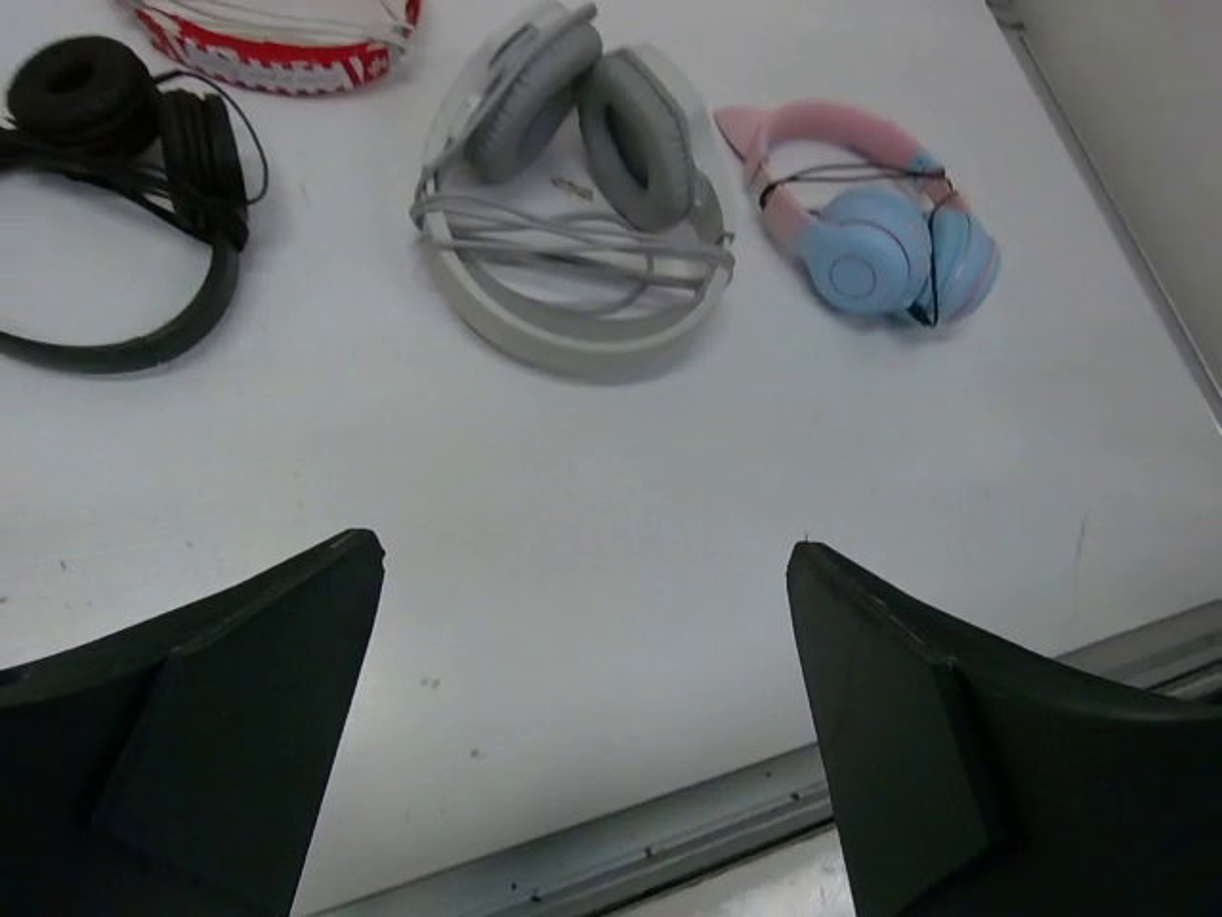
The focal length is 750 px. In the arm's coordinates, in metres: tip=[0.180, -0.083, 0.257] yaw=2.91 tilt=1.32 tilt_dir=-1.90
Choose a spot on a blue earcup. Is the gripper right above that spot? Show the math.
Blue earcup: pixel (867, 239)
Going straight down, the gripper lands at: (427, 695)
Error right in the picture ≈ 0.245 m
Error up in the picture ≈ 0.291 m
Picture right, in the arm's axes = (cos(yaw), sin(yaw)) = (cos(2.91), sin(2.91)) = (-0.973, 0.230)
Picture up, in the arm's axes = (-sin(yaw), cos(yaw)) = (-0.230, -0.973)
Move = error right × picture right + error up × picture up = 0.245 × (-0.973, 0.230) + 0.291 × (-0.230, -0.973) = (-0.305, -0.227) m
Target = tip + move = (0.180, -0.083) + (-0.305, -0.227) = (-0.125, -0.310) m
Length of the move = √((-0.305)² + (-0.227)²) = 0.380 m
Lined up (within 0.02 m)? 0.380 ≥ 0.02, so no
